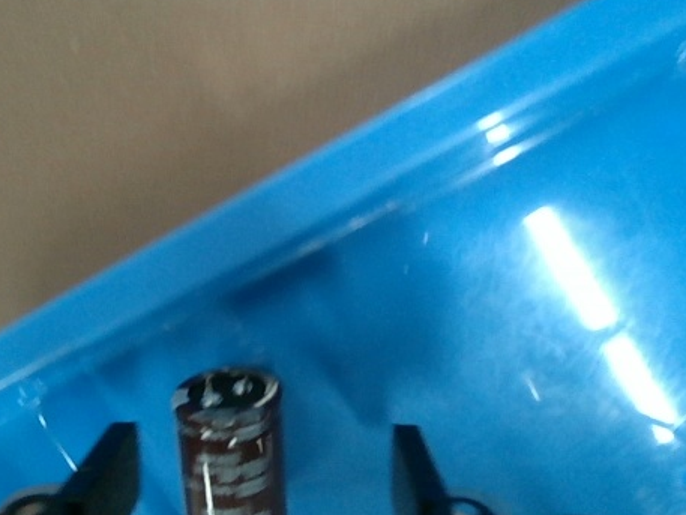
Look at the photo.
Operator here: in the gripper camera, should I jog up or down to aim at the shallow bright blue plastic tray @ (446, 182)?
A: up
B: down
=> A
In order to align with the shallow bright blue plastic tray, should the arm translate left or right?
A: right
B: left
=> A
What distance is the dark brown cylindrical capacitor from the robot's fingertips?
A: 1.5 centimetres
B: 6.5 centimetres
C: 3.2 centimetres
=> C
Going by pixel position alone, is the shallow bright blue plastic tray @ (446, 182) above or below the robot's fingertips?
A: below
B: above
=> B
